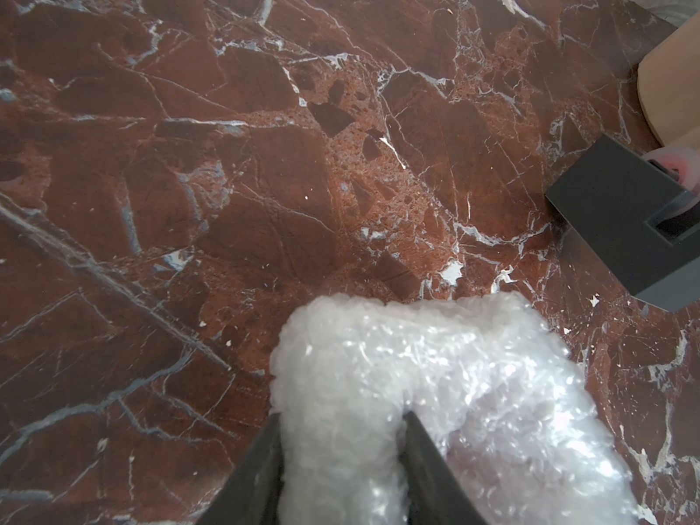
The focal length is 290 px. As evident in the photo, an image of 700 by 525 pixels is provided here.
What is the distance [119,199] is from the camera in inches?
5.52

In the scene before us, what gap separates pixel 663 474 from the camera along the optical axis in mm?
258

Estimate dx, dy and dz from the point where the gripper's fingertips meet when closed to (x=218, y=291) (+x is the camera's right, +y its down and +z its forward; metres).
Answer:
(-0.065, -0.036, 0.054)

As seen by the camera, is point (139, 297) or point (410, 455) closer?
point (410, 455)

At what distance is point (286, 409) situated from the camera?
0.073 metres

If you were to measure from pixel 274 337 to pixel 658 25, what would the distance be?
702 millimetres

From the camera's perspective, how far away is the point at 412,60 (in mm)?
238

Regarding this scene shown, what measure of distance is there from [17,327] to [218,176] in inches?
4.12

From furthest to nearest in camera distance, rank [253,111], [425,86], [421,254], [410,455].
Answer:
[425,86] → [421,254] → [253,111] → [410,455]

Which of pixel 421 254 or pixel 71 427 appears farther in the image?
pixel 421 254

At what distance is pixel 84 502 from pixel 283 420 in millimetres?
114

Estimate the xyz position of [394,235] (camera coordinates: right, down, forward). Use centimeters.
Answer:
(2.9, -1.7, 19.9)

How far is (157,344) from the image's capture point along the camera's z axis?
0.443 feet

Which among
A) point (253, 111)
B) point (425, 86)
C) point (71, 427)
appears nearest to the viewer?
point (71, 427)

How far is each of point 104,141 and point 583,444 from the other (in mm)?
230

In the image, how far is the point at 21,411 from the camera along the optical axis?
113 millimetres

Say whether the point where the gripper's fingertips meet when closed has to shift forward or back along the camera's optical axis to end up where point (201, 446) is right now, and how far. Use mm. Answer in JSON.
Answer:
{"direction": "forward", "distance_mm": 39}

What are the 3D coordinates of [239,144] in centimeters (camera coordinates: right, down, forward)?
(-6.4, -6.4, 16.9)

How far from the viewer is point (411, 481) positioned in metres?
0.077

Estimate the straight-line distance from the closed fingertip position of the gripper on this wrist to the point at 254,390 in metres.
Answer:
0.070

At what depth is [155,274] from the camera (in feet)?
0.460

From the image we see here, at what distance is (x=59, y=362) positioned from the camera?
120 mm

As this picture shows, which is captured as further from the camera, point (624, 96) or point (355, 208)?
point (624, 96)

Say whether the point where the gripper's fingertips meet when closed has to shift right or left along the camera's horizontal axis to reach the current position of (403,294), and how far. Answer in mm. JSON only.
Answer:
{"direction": "right", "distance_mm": 37}

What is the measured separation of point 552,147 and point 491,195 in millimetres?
107

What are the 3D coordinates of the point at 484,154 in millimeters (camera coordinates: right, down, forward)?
(112, -84, 249)

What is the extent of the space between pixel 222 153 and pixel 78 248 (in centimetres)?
8.0
